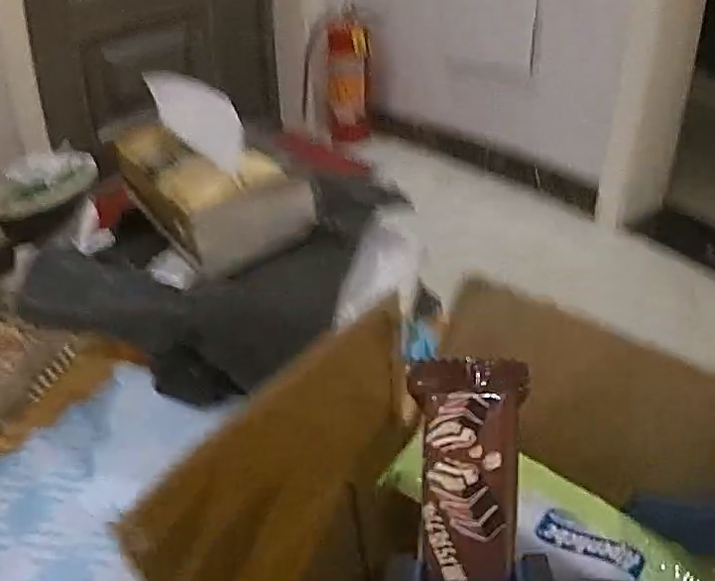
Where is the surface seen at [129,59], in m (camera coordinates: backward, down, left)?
(-1.850, -0.796, 0.780)

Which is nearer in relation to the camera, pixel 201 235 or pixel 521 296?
pixel 521 296

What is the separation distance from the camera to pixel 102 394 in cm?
46.3

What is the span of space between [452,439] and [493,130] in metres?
1.774

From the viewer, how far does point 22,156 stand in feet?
5.036

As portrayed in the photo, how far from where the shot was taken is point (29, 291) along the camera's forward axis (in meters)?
0.425

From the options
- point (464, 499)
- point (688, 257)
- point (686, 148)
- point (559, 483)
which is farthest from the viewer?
point (686, 148)

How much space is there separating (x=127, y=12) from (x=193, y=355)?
71.39 inches

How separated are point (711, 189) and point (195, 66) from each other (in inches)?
70.52

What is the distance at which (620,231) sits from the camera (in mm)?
1545

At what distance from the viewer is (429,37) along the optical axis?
1.783 metres

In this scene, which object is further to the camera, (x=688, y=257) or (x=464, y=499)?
(x=688, y=257)

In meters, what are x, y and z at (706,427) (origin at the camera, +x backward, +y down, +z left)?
(-0.200, 0.049, -0.132)

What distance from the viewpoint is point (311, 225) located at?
1.487 feet

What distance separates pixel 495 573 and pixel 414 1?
6.335ft

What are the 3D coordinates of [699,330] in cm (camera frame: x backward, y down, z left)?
(-118.6, 6.5, -74.6)

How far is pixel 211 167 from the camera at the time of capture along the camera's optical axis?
42.8cm

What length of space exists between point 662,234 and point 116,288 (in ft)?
4.935

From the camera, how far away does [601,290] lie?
132.8 centimetres

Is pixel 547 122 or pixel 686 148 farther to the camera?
pixel 686 148

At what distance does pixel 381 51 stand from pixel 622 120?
0.883m

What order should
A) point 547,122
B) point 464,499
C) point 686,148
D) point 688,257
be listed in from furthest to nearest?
point 686,148 → point 547,122 → point 688,257 → point 464,499

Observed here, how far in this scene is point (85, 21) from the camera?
5.520ft
